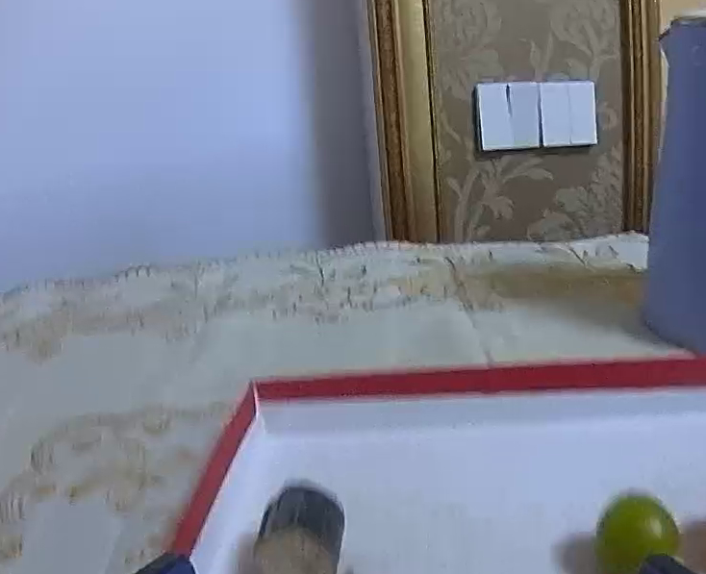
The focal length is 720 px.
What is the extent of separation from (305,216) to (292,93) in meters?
0.179

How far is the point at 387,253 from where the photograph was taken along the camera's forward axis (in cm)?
71.2

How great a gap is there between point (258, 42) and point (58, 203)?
0.358 m

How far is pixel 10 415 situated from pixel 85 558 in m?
0.193

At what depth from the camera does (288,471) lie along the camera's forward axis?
1.192 feet

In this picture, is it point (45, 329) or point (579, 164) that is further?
point (579, 164)

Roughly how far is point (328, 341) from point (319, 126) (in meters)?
0.556

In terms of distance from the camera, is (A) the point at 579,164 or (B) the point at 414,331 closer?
(B) the point at 414,331

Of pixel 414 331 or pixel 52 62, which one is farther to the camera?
pixel 52 62

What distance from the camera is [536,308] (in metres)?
0.547

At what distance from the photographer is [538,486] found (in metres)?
0.328

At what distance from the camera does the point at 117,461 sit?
391mm

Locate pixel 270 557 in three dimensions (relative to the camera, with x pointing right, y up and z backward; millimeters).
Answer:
(-35, -107, -273)

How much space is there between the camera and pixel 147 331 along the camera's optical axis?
577 millimetres

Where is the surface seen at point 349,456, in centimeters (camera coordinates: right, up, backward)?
(-0.2, -8.9, -37.2)

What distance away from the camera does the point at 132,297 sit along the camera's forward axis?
2.187 feet

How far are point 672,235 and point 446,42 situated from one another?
0.540 metres

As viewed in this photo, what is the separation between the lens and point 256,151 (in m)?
0.999

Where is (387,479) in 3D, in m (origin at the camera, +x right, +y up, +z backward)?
(0.016, -0.095, -0.347)

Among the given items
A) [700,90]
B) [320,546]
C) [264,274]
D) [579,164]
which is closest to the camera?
[320,546]

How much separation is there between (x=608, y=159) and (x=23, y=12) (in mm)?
855

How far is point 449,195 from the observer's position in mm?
964

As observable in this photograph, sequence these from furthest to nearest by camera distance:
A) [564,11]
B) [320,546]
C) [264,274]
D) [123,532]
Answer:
[564,11] → [264,274] → [123,532] → [320,546]
